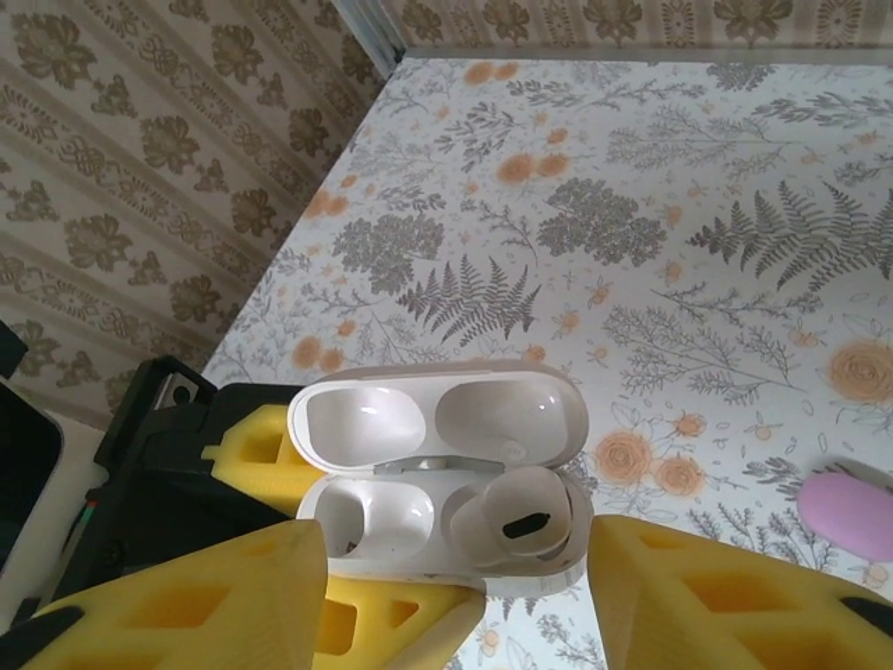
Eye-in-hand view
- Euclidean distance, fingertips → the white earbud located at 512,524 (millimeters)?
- 11 millimeters.
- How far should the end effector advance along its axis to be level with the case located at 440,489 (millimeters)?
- 16 millimeters.
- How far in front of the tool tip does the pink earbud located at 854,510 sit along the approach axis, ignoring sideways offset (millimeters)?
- 173 millimeters.
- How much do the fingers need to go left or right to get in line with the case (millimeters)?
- Left: 3 millimeters.
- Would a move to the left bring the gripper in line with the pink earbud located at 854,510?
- Nope.
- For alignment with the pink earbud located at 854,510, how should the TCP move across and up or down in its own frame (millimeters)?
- Right: 239 millimeters and down: 156 millimeters.
